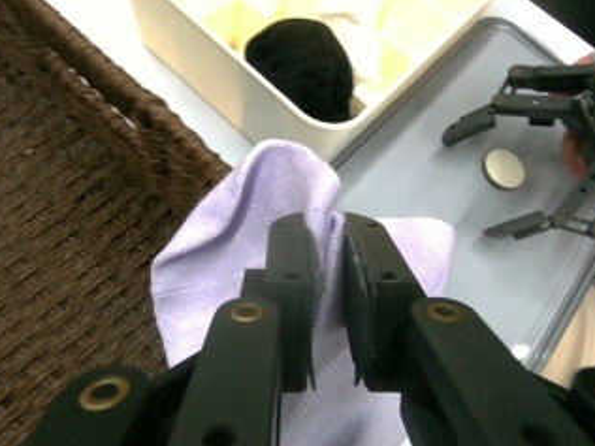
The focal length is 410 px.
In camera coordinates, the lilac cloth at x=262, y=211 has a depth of 11.3 cm.
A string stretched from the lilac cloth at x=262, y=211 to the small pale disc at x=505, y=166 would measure 29.0 cm.
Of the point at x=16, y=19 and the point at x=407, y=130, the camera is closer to the point at x=16, y=19.
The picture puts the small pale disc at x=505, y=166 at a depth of 33.7 cm.
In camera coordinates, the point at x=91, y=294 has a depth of 23.5 cm.
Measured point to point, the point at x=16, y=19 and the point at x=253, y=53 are 11.8 cm apart.
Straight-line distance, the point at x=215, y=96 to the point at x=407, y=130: 15.5 cm.
